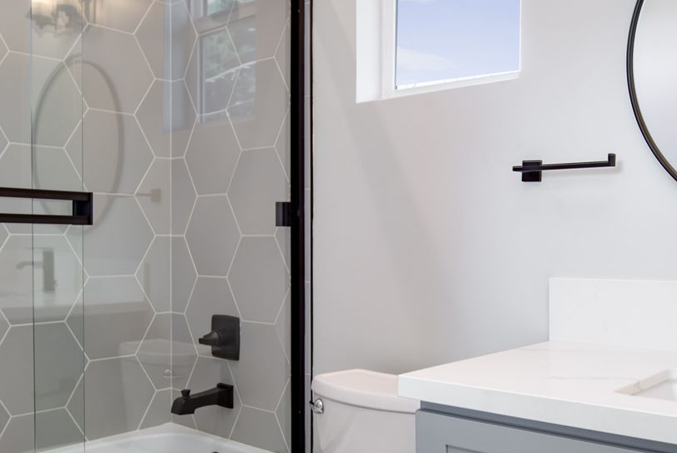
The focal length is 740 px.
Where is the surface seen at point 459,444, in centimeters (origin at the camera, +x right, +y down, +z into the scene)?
(21, 38, 125)

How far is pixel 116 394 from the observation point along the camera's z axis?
6.76ft

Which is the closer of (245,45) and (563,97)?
(563,97)

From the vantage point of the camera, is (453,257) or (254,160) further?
(254,160)

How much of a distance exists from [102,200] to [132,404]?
56 cm

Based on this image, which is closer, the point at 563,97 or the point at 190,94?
the point at 563,97

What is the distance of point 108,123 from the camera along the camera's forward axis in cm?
208

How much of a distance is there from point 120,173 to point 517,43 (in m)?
1.13

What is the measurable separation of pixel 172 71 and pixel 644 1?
130 centimetres

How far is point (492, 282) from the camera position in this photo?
1881mm

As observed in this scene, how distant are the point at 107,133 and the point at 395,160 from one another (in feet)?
2.56

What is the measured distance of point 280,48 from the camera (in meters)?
2.41

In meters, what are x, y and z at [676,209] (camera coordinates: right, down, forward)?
(0.74, -0.04, 1.55)

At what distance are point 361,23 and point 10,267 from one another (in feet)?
3.92

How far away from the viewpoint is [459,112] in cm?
198

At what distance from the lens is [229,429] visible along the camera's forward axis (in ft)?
7.38

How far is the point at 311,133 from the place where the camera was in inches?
94.9

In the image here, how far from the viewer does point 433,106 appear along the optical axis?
2.04 meters

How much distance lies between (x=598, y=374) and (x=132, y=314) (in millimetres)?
1315

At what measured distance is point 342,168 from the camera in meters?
2.29

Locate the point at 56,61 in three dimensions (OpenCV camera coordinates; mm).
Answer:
(-712, -417, 2029)
